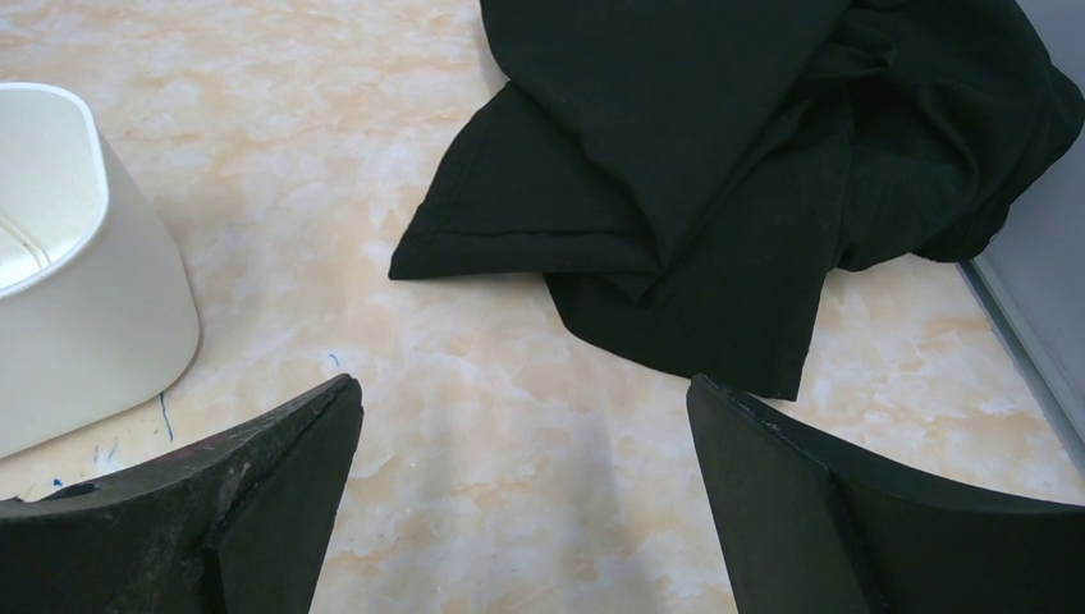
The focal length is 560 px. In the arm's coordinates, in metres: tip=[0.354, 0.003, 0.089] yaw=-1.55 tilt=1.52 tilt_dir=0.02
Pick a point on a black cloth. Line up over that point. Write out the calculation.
Black cloth: pixel (720, 147)
Spot straight below the gripper: (519, 485)
Gap right in the picture ≈ 0.072 m
Gap up in the picture ≈ 0.103 m
Picture right, in the arm's axes = (cos(yaw), sin(yaw)) = (cos(-1.55), sin(-1.55)) = (0.021, -1.000)
Picture up, in the arm's axes = (-sin(yaw), cos(yaw)) = (1.000, 0.021)
Move = gap right × picture right + gap up × picture up = 0.072 × (0.021, -1.000) + 0.103 × (1.000, 0.021) = (0.105, -0.070) m
Target = tip + move = (0.354, 0.003) + (0.105, -0.070) = (0.459, -0.067) m
Distance to move = √(0.105² + (-0.070)²) = 0.126 m
Lined up to begin with (within 0.02 m)? 0.126 ≥ 0.02, so no
